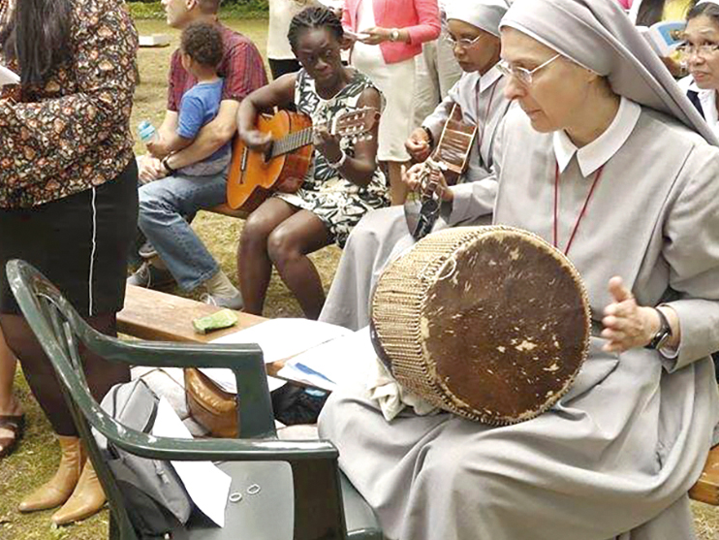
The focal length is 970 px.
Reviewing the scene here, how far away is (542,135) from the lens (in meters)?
2.63

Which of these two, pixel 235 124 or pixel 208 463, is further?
pixel 235 124

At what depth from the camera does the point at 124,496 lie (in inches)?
84.9

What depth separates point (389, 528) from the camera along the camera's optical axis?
7.35 ft

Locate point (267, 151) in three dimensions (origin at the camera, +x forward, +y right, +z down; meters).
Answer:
(4.88, -0.47, -0.60)

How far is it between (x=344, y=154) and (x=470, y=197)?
1.16 meters

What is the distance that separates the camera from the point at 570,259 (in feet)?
8.18

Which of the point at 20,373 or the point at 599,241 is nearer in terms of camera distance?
the point at 599,241

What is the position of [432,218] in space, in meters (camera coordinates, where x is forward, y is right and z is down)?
(3.51, 0.26, -0.19)

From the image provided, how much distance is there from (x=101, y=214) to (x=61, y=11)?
65 cm

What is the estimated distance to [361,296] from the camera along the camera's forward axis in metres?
3.84

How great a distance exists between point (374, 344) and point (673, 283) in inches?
29.9

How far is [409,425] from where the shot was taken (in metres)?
2.34

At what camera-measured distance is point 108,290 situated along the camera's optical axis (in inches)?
125

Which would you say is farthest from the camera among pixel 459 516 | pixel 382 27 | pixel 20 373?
pixel 382 27

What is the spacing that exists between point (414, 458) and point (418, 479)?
2.8 inches

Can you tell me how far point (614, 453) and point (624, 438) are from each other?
4 cm

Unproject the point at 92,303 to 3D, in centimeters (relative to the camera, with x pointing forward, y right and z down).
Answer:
(316, -88, 11)

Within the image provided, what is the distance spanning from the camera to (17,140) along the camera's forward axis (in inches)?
109

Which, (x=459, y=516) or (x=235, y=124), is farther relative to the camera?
(x=235, y=124)

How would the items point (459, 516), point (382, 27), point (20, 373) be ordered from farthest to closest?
1. point (382, 27)
2. point (20, 373)
3. point (459, 516)

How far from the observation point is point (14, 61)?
2.82m

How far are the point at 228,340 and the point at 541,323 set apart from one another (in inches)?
54.8
